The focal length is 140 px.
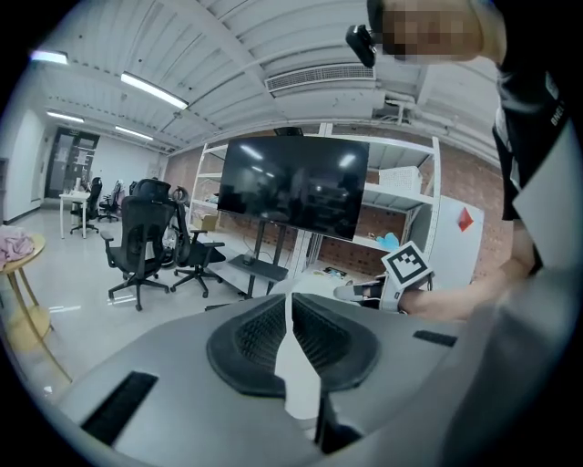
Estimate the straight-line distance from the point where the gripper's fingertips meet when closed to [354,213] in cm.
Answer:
86.6

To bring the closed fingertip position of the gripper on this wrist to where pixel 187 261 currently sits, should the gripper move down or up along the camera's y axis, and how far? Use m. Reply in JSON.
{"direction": "down", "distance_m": 0.268}

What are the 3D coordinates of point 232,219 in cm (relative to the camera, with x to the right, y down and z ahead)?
(-105.0, -19.9, 241.8)

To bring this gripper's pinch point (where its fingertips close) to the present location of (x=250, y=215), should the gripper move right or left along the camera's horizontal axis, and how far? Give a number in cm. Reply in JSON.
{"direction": "left", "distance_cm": 33.6}

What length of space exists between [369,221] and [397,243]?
28.07 inches

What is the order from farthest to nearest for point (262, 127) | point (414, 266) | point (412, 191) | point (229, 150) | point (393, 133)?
point (262, 127)
point (393, 133)
point (229, 150)
point (412, 191)
point (414, 266)

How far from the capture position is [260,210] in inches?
42.24

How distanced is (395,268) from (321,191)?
0.804 m

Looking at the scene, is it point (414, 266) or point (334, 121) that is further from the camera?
point (334, 121)

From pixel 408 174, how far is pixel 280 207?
1.057 metres

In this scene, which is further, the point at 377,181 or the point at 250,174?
the point at 377,181

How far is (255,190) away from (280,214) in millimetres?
297

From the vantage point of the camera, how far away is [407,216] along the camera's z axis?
1232 millimetres

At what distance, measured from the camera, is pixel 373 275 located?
1.470 metres

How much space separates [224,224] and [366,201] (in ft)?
7.882

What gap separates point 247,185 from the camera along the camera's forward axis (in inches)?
43.03

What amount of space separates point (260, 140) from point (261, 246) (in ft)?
4.309

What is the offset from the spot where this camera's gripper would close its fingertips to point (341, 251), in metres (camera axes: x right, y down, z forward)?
(0.635, 0.211, 1.532)

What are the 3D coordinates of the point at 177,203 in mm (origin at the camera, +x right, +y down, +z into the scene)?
(-1049, -245, 1059)

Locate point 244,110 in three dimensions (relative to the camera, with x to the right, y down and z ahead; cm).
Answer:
(-86.2, -228.5, 206.3)

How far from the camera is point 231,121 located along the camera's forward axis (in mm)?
2458

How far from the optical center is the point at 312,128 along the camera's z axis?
1.787 m

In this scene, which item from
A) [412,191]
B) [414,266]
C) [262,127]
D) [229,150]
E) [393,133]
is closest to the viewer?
[414,266]

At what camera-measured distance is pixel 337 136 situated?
3.305 feet

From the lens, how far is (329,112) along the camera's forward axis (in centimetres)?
145.4

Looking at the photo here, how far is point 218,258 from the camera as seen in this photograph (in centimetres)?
146.2
